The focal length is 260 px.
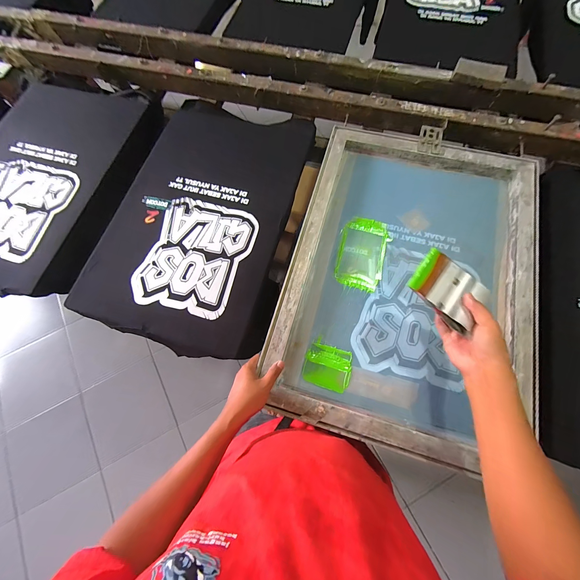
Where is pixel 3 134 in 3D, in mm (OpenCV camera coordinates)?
(-778, -422, 712)

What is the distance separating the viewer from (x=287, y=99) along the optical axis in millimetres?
703

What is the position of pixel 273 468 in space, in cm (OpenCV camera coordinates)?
(-2.0, 21.7, 31.9)

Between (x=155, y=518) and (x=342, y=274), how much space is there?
1.603 feet

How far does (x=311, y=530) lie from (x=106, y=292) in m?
0.605

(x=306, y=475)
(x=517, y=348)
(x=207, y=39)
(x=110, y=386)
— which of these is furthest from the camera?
(x=110, y=386)

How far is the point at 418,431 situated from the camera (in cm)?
44.4

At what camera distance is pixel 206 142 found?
72.0 centimetres

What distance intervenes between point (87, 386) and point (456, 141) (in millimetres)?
1870

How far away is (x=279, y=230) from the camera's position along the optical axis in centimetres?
61.0

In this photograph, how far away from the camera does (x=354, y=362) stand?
0.503m

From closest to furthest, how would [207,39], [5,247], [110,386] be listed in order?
[5,247]
[207,39]
[110,386]

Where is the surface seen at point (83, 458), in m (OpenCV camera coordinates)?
(-1.127, 0.920, 1.436)

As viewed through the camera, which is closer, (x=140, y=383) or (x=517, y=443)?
(x=517, y=443)

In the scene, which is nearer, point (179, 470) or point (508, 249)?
point (179, 470)

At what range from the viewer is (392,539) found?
0.829 ft

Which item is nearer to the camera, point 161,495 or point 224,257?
point 161,495

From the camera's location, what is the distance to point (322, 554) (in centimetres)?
21.7

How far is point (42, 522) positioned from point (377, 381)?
1652 mm

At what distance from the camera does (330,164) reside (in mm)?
617

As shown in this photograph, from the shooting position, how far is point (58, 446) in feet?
4.488

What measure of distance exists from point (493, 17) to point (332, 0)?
49.6 centimetres

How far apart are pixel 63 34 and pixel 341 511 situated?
4.803 ft
